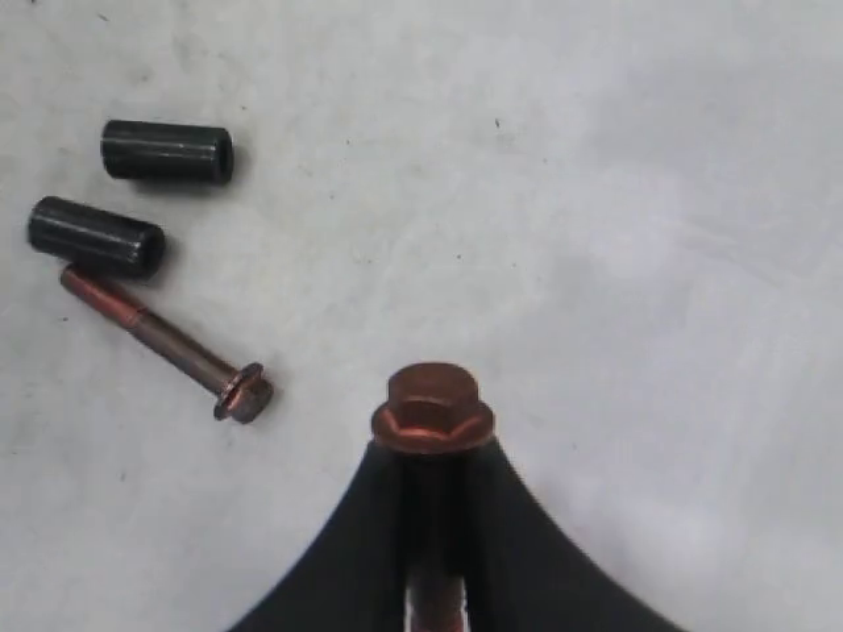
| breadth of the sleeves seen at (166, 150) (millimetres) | 16 |
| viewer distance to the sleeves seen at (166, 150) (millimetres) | 188 |
